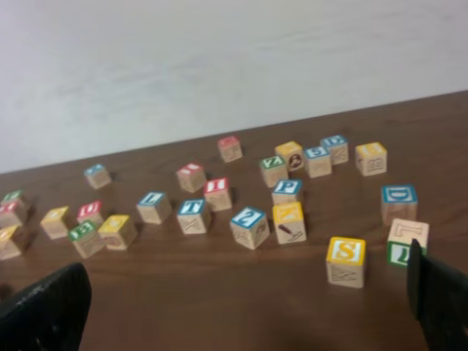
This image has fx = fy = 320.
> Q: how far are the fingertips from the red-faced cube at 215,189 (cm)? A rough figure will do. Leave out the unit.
31
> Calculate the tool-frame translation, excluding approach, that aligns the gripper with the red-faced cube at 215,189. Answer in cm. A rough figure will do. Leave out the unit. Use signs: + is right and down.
[-4, 11]
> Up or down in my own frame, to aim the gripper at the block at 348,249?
down
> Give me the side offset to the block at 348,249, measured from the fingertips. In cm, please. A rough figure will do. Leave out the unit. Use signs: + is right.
9
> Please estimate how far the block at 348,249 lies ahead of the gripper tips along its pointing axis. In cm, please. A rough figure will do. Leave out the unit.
15
